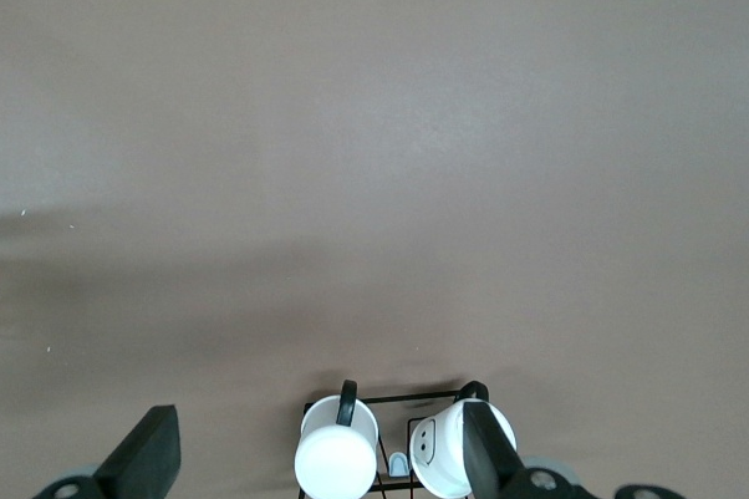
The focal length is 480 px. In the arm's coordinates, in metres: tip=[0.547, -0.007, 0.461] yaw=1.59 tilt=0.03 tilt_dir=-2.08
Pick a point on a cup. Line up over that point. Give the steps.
Cup: pixel (335, 454)
Spot straight below the gripper: (351, 245)
Offset right in the picture ≈ -0.017 m
Offset up in the picture ≈ -0.202 m
Picture right, in the arm's axes = (cos(yaw), sin(yaw)) = (cos(1.59), sin(1.59)) = (-0.019, 1.000)
Picture up, in the arm's axes = (-sin(yaw), cos(yaw)) = (-1.000, -0.019)
Move = offset right × picture right + offset up × picture up = -0.017 × (-0.019, 1.000) + (-0.202) × (-1.000, -0.019) = (0.202, -0.013) m
Goal = tip + move = (0.547, -0.007) + (0.202, -0.013) = (0.749, -0.020) m
Distance to move = √(0.202² + (-0.013)²) = 0.202 m
Lined up to begin with (within 0.02 m)? 0.202 ≥ 0.02, so no
